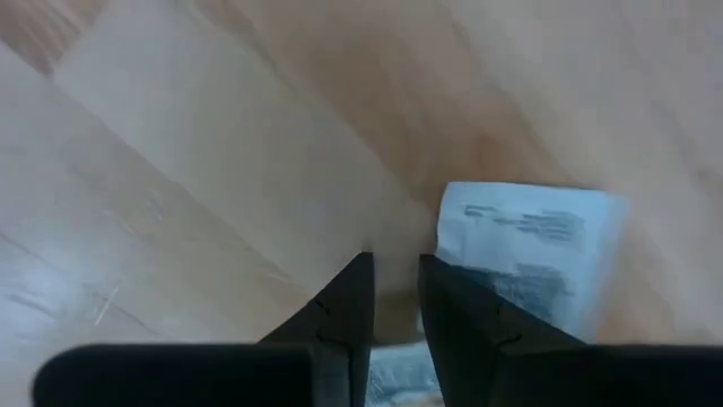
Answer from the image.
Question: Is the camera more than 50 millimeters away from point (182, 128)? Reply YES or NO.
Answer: YES

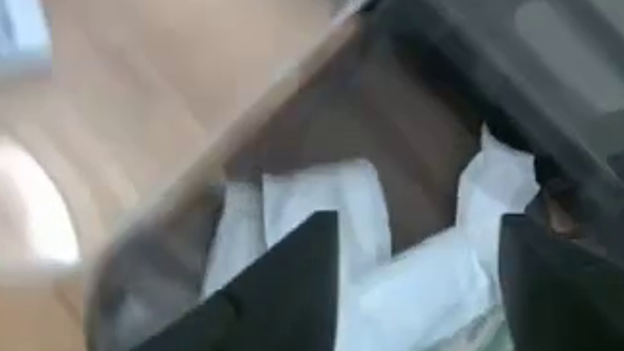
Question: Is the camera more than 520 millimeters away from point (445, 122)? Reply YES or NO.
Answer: NO

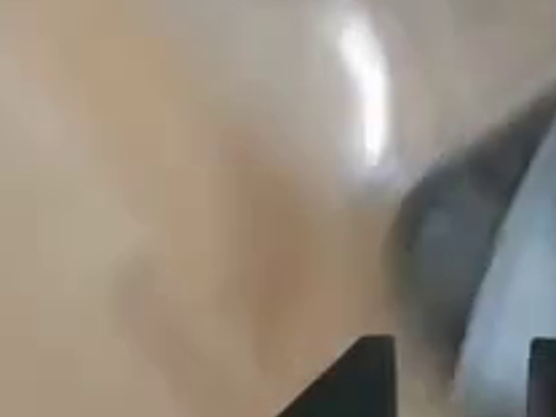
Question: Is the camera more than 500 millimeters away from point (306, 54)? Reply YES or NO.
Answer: NO

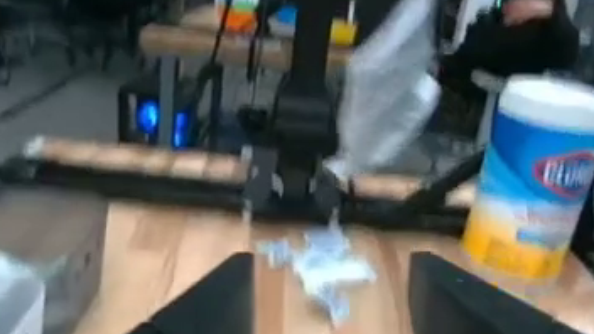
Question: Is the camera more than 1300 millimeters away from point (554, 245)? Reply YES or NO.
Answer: NO

